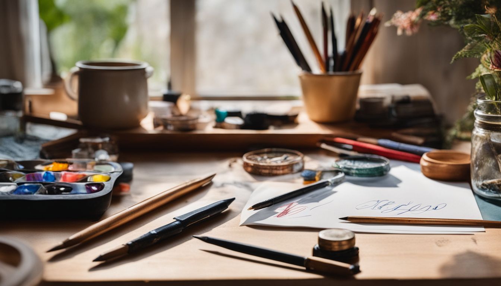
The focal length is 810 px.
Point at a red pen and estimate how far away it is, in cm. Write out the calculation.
Pixel: (377, 150)
Endpoints: (324, 138), (419, 160)
Size in pixels = √((419 - 324)² + (160 - 138)²) = 98 px
Real size ≈ 11.4 cm
Depth = focal length × real size / size in pixels = 810 × 11.4 / 98 = 94.2 cm
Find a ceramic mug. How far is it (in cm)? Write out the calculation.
Pixel: (110, 92)
Endpoints: (65, 88), (148, 97)
Size in pixels = √((148 - 65)² + (97 - 88)²) = 83 px
Real size ≈ 10.4 cm
Depth = focal length × real size / size in pixels = 810 × 10.4 / 83 = 101.5 cm
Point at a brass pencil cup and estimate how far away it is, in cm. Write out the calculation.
Pixel: (330, 95)
Endpoints: (302, 99), (358, 91)
Size in pixels = √((358 - 302)² + (99 - 91)²) = 57 px
Real size ≈ 7.3 cm
Depth = focal length × real size / size in pixels = 810 × 7.3 / 57 = 103.7 cm
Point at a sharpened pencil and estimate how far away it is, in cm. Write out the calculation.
Pixel: (132, 213)
Endpoints: (49, 250), (214, 174)
Size in pixels = √((214 - 49)² + (250 - 174)²) = 182 px
Real size ≈ 17.0 cm
Depth = focal length × real size / size in pixels = 810 × 17.0 / 182 = 75.7 cm
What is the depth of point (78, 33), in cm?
127.6
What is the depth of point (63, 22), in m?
1.25
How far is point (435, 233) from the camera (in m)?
0.73
